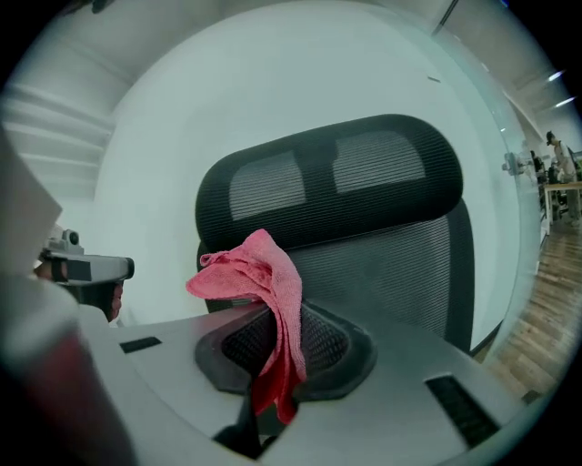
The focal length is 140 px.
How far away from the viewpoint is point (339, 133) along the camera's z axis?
0.548 feet

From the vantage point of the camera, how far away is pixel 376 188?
0.153 m

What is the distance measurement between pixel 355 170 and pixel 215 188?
0.597ft

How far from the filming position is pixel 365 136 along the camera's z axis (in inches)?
5.98

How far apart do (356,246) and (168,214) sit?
534 mm

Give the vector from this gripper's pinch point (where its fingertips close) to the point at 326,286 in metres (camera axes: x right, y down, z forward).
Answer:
(0.062, 0.034, 0.098)

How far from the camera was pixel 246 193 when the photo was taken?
18.0 centimetres

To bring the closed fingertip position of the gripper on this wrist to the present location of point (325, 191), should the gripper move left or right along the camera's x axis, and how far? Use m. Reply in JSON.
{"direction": "right", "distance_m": 0.051}

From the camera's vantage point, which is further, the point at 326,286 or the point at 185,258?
the point at 185,258

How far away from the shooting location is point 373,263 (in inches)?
7.60

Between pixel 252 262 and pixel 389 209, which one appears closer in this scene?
pixel 252 262

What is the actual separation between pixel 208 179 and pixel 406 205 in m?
0.262

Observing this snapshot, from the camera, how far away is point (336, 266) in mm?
204

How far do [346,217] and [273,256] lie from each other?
0.122 meters

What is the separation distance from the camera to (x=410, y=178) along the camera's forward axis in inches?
5.26

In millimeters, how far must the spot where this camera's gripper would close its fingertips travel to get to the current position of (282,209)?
111

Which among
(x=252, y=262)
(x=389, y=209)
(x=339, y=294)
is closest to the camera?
(x=252, y=262)

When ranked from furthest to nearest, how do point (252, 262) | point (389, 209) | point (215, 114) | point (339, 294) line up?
point (215, 114), point (339, 294), point (389, 209), point (252, 262)

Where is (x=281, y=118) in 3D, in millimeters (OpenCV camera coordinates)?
(-25, -294, 301)

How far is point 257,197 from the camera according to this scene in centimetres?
18.1

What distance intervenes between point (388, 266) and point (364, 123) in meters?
0.220

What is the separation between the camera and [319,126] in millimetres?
291

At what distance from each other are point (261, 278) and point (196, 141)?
1.576ft

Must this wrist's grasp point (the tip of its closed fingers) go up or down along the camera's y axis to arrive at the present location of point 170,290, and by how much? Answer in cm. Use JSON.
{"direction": "down", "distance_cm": 15.9}

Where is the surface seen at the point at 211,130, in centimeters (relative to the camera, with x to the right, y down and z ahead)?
(-24.1, -30.5, 32.8)

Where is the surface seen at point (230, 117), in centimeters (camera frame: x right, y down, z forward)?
(-17.8, -33.4, 31.9)

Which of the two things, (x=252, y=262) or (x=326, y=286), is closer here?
(x=252, y=262)
